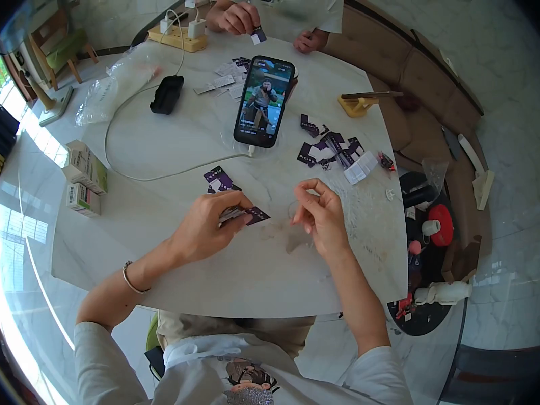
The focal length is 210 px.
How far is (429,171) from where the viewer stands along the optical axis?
2.868 ft

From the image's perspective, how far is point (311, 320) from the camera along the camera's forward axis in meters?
0.550

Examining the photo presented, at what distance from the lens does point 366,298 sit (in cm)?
31.1

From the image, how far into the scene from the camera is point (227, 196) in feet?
0.855

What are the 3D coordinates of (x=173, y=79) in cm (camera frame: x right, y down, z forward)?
(-21.7, -27.8, 37.2)

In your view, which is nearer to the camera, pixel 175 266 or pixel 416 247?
pixel 175 266

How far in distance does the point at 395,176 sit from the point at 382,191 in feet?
0.285

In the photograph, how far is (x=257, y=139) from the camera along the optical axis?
1.215ft

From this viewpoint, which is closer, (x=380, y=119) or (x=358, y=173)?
(x=358, y=173)

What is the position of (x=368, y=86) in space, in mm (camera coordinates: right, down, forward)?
(367, -434, 620)

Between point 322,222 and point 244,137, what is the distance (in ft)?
0.681

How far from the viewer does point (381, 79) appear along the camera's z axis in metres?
1.425

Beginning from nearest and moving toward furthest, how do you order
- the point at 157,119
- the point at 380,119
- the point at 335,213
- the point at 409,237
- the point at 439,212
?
the point at 335,213 < the point at 157,119 < the point at 380,119 < the point at 409,237 < the point at 439,212

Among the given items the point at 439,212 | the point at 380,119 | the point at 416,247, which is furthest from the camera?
the point at 439,212

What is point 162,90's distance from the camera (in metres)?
0.364

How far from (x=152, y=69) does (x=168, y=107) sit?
13.9 centimetres

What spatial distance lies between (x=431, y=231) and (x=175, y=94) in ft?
4.113

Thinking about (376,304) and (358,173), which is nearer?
(376,304)

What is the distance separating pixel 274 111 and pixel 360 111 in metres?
0.314

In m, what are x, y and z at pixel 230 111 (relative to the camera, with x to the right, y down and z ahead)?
(-0.085, -0.197, 0.410)

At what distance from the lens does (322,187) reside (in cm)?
31.6

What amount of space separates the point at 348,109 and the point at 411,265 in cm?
69.0

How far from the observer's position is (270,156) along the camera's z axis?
0.399 metres
